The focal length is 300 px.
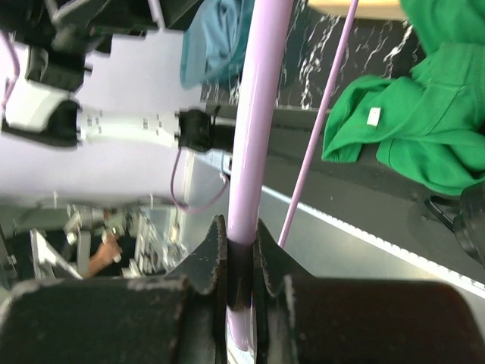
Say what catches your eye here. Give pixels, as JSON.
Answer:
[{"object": "lavender hanger", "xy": [253, 114]}]

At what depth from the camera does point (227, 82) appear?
0.784m

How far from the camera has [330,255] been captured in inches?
17.45

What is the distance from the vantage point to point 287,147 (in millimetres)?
548

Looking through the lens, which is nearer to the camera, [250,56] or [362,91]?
[250,56]

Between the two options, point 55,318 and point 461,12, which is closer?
point 55,318

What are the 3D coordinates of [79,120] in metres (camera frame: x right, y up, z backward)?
(-0.315, 0.124, -0.560)

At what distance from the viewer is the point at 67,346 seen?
0.029 metres

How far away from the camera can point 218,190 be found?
787 mm

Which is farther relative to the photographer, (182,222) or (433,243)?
(182,222)

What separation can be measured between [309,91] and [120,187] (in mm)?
654

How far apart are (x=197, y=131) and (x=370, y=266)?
1.369ft

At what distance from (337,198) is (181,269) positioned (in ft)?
1.262

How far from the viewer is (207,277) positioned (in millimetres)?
76

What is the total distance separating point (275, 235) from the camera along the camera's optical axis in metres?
0.561

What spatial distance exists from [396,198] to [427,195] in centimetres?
3.6

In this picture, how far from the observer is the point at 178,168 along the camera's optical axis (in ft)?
3.176

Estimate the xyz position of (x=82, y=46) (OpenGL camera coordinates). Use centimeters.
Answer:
(-17.3, 14.7, -31.2)
